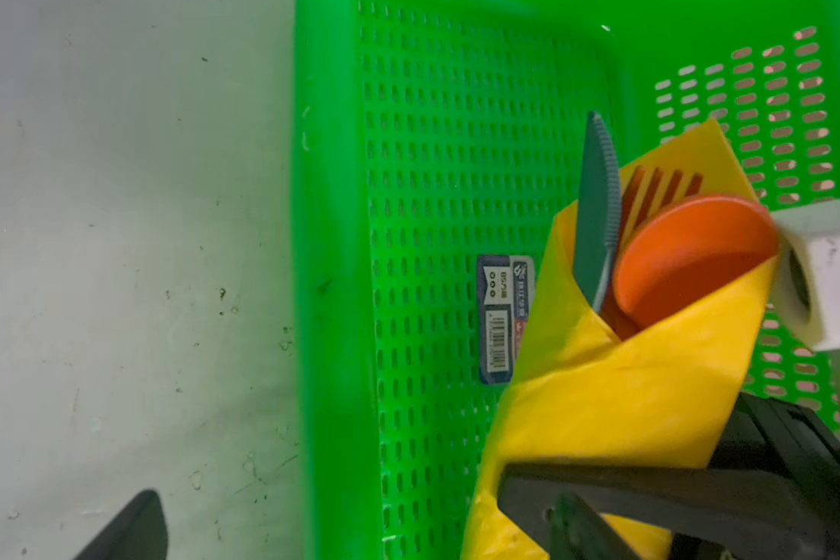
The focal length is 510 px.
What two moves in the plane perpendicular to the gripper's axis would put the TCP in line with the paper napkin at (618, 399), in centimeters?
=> right by 7.8 cm; down by 2.3 cm
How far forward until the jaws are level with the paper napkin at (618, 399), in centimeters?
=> approx. 5.3 cm
